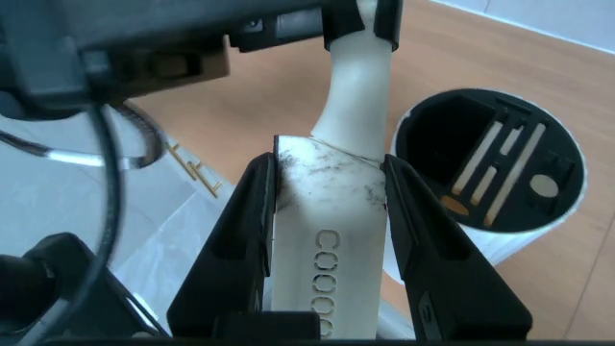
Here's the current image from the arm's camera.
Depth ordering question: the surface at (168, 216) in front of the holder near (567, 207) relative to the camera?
No.
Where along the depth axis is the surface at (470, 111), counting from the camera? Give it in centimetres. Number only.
28.7
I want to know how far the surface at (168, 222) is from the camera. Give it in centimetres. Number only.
137.7
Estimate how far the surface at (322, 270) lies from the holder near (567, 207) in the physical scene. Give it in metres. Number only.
0.204
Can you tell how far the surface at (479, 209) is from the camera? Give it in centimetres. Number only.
23.3
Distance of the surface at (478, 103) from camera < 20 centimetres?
No.
